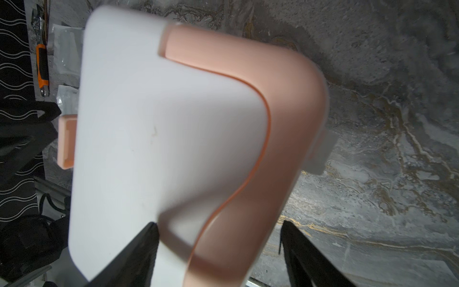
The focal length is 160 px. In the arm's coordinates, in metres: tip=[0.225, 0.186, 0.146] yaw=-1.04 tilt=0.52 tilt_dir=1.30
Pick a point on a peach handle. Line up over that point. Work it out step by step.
Peach handle: at (286, 86)
Going straight down, the gripper lands at: (260, 169)
Gap right in the image ≈ 0.031 m
Gap up in the image ≈ 0.073 m
Image right, in the arm's axes = (cos(yaw), sin(yaw)) = (cos(-1.04), sin(-1.04)) = (0.506, -0.862)
Image up, in the arm's axes = (-sin(yaw), cos(yaw)) = (0.862, 0.506)
Move = gap right × image right + gap up × image up = 0.031 × (0.506, -0.862) + 0.073 × (0.862, 0.506) = (0.079, 0.010) m
Goal = tip + move = (0.225, 0.186) + (0.079, 0.010) = (0.304, 0.196) m
Length of the move = √(0.079² + 0.010²) = 0.080 m
Already lined up (within 0.02 m)? 0.080 ≥ 0.02, so no
